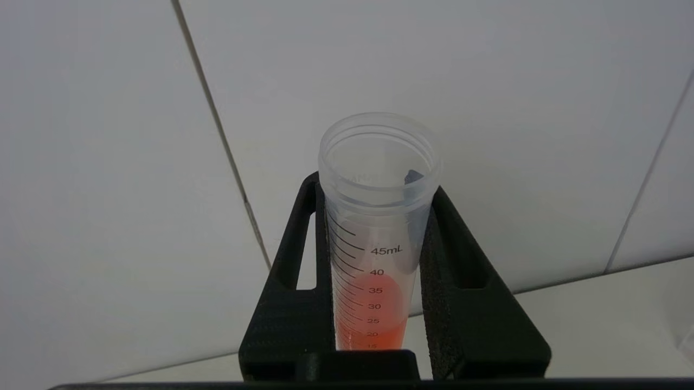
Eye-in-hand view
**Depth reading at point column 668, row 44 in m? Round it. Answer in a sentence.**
The range from the camera to point column 668, row 44 is 0.30 m.

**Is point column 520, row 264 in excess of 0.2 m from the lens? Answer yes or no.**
Yes.

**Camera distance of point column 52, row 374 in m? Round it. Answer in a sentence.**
Point column 52, row 374 sits 0.41 m from the camera.

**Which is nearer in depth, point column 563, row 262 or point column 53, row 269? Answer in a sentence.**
Of the two, point column 563, row 262 and point column 53, row 269, the one nearest the camera is point column 53, row 269.

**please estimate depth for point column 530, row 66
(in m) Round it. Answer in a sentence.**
The depth of point column 530, row 66 is 0.29 m.

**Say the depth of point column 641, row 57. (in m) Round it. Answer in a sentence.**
From the lens, point column 641, row 57 is about 0.30 m away.

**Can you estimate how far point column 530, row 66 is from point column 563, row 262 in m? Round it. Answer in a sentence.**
The vector from point column 563, row 262 to point column 530, row 66 has a length of 0.26 m.

